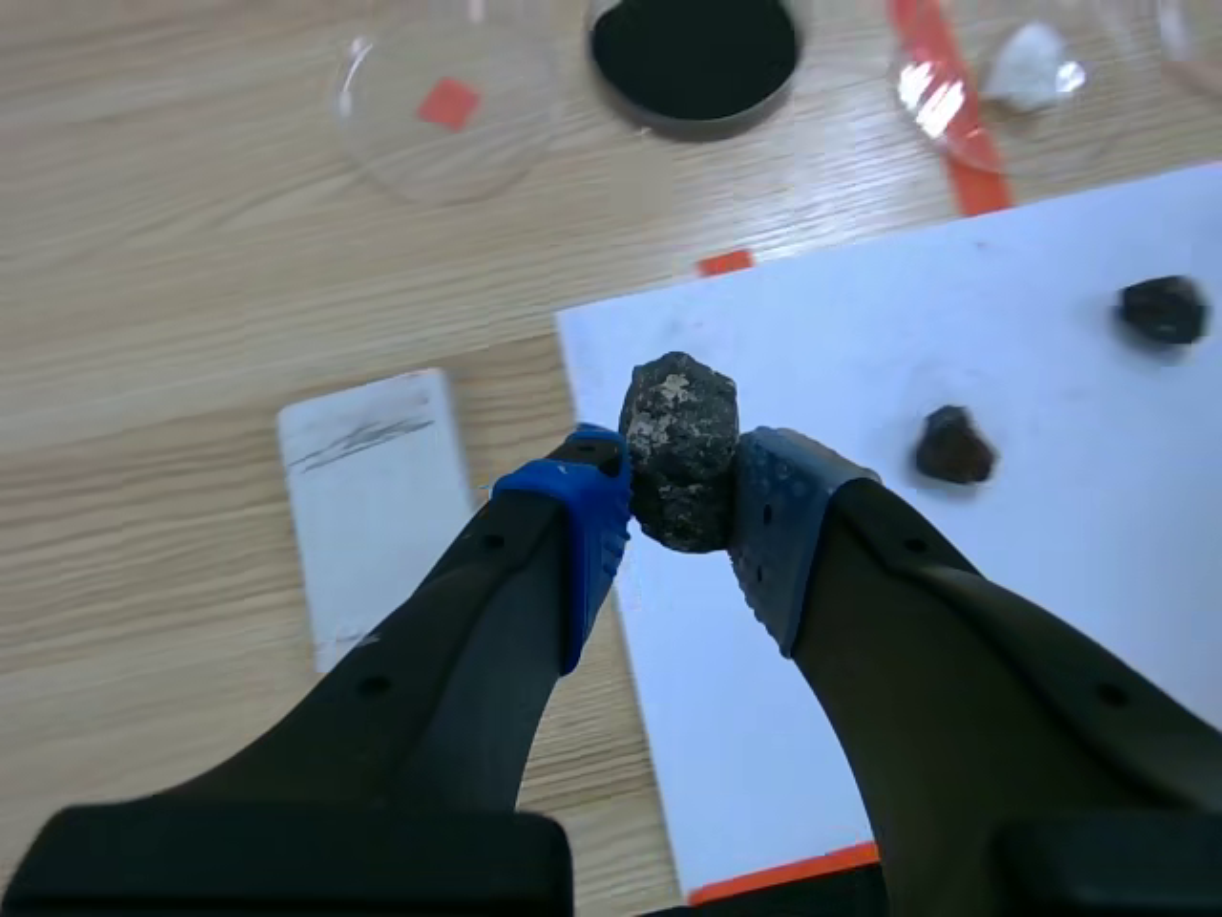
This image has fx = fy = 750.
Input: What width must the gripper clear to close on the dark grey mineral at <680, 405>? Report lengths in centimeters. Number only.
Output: 1.9
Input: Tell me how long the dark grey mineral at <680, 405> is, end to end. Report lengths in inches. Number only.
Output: 1.5
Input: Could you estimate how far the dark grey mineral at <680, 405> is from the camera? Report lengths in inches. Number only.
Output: 5.4
